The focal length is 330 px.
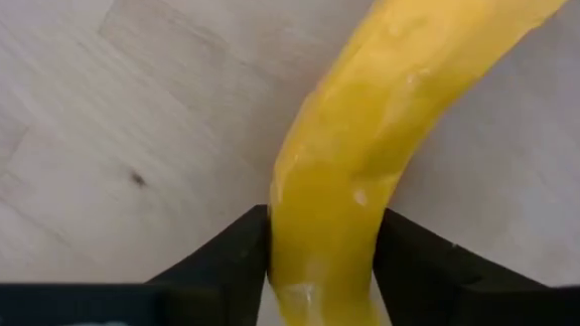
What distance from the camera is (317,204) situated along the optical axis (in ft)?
0.27

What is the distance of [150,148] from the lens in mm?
118

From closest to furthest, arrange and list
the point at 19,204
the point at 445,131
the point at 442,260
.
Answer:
the point at 442,260
the point at 445,131
the point at 19,204

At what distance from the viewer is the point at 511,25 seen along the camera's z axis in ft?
0.23

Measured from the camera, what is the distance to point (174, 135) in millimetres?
116

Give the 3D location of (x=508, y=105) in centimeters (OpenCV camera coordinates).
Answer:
(6.9, -1.8, 10.3)

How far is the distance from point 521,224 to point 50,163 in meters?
0.17

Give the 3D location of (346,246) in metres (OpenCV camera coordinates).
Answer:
(0.015, 0.021, 0.084)

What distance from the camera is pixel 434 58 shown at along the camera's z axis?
70mm

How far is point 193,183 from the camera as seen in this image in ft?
0.39

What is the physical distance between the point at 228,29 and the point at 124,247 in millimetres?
92

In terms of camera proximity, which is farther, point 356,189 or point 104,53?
point 104,53

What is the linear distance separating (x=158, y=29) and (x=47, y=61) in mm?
44

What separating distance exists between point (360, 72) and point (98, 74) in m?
0.09

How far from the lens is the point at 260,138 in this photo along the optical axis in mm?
113

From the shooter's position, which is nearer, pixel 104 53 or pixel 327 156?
pixel 327 156

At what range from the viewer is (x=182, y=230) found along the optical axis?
12.4cm

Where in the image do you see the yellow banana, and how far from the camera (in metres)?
(384,129), 0.075 metres
